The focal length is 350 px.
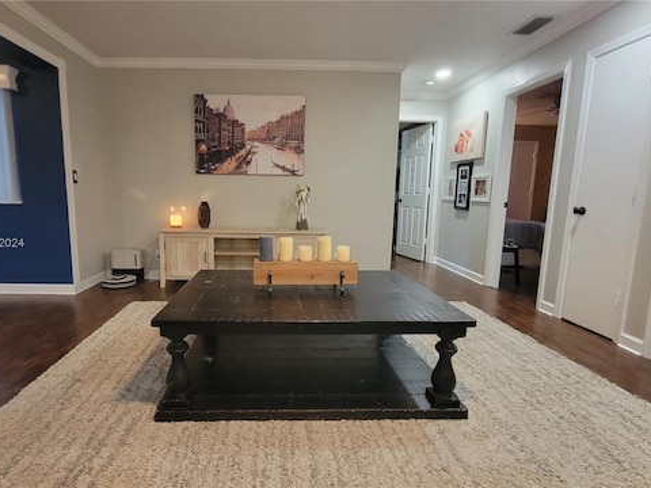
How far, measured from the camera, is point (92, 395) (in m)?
1.59

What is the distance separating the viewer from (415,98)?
17.5 ft

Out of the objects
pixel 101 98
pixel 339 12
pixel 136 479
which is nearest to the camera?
pixel 136 479

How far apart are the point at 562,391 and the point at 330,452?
134 centimetres

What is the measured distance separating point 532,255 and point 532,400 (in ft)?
13.2

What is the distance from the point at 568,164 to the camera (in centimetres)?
320

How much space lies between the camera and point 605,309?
285 centimetres

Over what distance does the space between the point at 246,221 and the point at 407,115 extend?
9.63 ft

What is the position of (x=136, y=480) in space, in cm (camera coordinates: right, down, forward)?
(-64, 80, 113)

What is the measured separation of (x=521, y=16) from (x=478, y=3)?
504mm

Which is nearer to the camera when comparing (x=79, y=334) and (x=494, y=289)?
(x=79, y=334)

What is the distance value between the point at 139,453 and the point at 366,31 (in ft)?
11.4

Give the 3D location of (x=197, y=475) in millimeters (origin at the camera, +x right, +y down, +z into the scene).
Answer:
(-446, 797, 1176)

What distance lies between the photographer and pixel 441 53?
379cm

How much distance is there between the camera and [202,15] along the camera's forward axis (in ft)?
9.07

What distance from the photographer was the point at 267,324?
1468mm

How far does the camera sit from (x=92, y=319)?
2.59 meters

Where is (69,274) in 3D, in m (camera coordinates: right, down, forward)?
(-2.53, 0.30, 3.21)

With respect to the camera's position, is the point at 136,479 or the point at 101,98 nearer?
the point at 136,479

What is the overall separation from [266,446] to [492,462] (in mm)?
837

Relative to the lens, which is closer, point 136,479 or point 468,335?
point 136,479

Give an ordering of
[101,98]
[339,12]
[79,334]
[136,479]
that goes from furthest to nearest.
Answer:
[101,98]
[339,12]
[79,334]
[136,479]

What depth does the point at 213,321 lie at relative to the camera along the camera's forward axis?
56.2 inches
